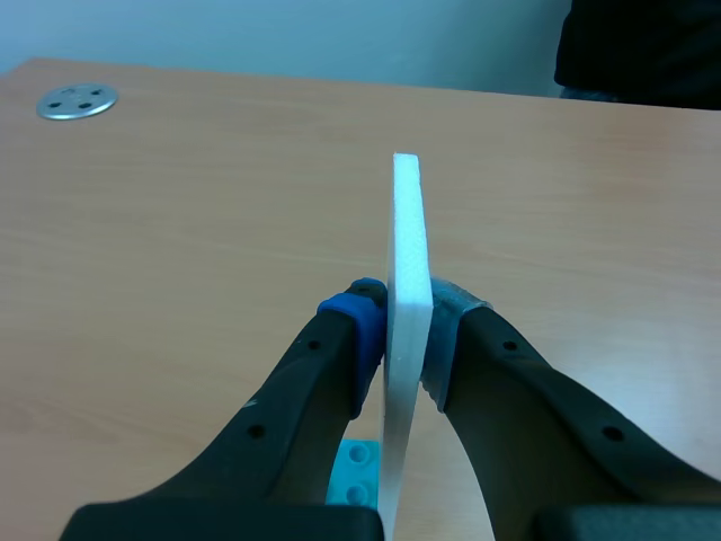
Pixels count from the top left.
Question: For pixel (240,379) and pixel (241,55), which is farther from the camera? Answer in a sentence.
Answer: Looking at pixel (240,379) and pixel (241,55), the one further back is pixel (241,55).

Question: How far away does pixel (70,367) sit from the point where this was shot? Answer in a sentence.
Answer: From the viewpoint of this photo, pixel (70,367) is 253 millimeters away.

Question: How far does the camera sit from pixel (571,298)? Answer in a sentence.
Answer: Looking through the camera, pixel (571,298) is about 291 millimeters away.

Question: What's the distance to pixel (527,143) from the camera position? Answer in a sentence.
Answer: Measured from the camera, pixel (527,143) is 416 millimeters away.

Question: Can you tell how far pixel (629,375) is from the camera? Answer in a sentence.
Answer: Pixel (629,375) is at a depth of 253 millimeters.

